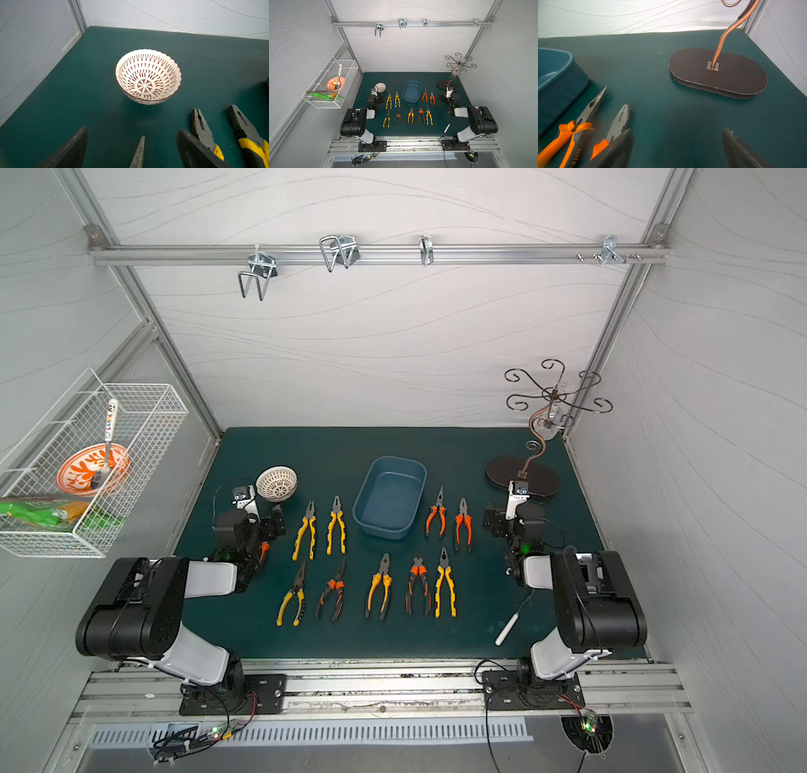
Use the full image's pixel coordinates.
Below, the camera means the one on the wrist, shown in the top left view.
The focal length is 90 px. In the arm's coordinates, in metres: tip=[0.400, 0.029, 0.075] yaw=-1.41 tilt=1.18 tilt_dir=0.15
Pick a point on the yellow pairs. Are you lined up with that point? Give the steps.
Yellow pairs: pixel (204, 131)
Where the gripper would land if it went straight down: (132, 146)
Offset right in the image: about 0.110 m
Offset up in the image: about 0.016 m
Image right, in the arm's axes = (cos(yaw), sin(yaw)) = (cos(-1.41), sin(-1.41)) = (0.160, -0.987)
Image up, in the arm's axes = (-sin(yaw), cos(yaw)) = (0.987, 0.160)
Move = offset right * image right + offset up * image up = 0.110 * (0.160, -0.987) + 0.016 * (0.987, 0.160) = (0.033, -0.106) m
Goal = tip + move = (0.400, 0.029) + (0.033, -0.106) = (0.433, -0.077) m
Distance to move = sqrt(0.033^2 + (-0.106)^2) = 0.111 m
Lined up (within 0.02 m)? 0.111 >= 0.02, so no
